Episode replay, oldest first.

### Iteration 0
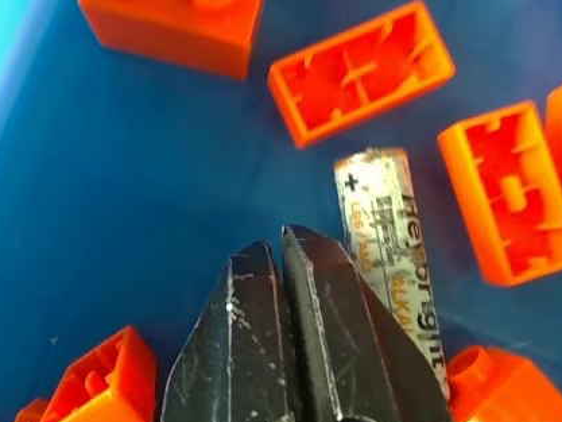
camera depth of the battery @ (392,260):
10.6 cm
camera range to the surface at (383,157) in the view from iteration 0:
10.8 cm
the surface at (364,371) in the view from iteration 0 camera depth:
6.2 cm

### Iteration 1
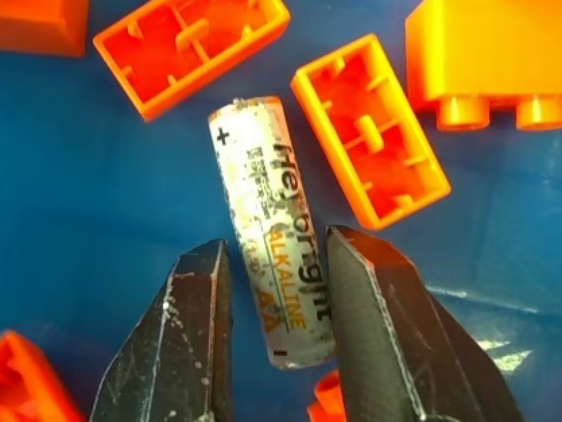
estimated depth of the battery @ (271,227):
9.8 cm

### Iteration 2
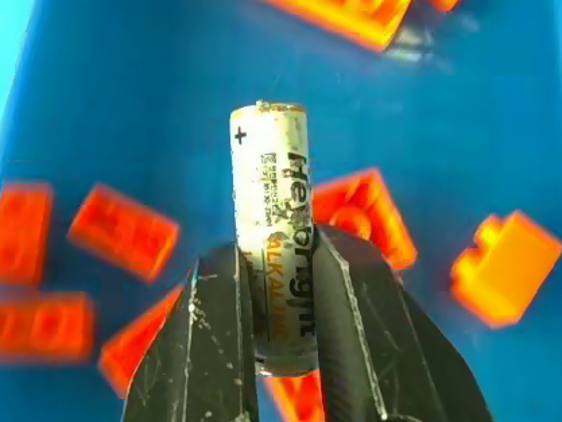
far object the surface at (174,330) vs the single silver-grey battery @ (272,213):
The single silver-grey battery @ (272,213)
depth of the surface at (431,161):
19.0 cm
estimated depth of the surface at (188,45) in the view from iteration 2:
19.3 cm
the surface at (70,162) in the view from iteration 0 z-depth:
10.5 cm
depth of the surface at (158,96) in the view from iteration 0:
10.9 cm
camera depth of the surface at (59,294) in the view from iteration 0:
10.3 cm
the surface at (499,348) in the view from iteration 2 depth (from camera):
17.0 cm
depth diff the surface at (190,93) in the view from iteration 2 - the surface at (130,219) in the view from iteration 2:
2.8 cm
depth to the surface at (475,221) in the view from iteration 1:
11.1 cm
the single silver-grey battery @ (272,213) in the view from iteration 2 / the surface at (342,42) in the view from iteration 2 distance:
12.7 cm
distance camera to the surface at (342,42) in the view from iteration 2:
20.1 cm
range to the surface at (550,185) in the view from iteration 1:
11.2 cm
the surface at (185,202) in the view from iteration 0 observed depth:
10.8 cm
